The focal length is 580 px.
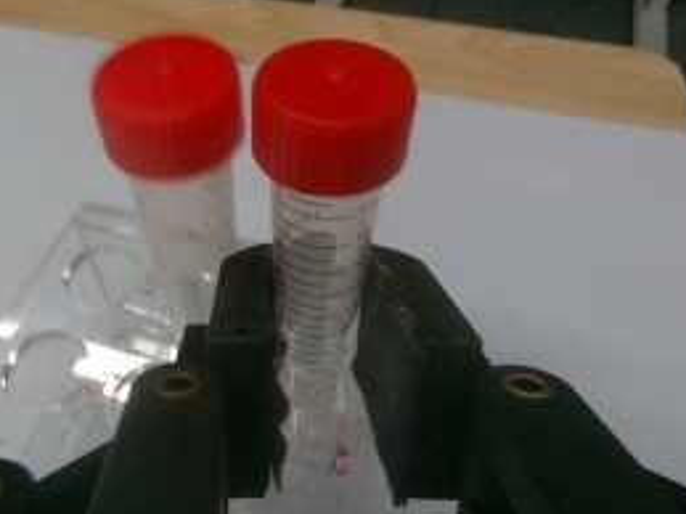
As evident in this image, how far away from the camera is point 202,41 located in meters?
0.080

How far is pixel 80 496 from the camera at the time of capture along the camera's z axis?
62 mm

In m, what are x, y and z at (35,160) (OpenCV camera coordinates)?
(-0.135, -0.043, 0.238)

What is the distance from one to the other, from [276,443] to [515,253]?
162 mm

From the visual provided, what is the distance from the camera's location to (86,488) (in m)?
0.063

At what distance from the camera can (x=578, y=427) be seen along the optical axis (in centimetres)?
6.6

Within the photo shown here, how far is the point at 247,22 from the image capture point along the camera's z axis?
1.144ft

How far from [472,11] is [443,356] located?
155.5 cm

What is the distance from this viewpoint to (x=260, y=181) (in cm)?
23.9

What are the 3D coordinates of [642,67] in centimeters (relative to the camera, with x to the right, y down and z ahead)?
(15.9, -10.2, 33.6)

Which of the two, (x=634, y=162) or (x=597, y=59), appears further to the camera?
(x=597, y=59)

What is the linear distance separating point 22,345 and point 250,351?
14.8 cm

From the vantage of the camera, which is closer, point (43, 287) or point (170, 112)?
point (170, 112)

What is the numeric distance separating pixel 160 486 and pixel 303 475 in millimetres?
118

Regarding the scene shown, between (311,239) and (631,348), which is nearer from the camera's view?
(311,239)

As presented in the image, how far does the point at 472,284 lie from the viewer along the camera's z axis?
21.3 centimetres

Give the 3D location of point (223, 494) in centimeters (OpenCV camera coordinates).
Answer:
(-1.2, 2.4, 5.6)

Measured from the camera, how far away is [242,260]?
92 mm

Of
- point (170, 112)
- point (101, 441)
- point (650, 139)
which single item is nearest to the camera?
point (170, 112)

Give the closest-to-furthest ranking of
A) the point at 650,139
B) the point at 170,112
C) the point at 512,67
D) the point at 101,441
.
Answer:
the point at 170,112
the point at 101,441
the point at 650,139
the point at 512,67

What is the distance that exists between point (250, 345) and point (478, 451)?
3.2 centimetres

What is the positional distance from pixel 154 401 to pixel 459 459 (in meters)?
0.042

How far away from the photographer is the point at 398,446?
0.081 meters
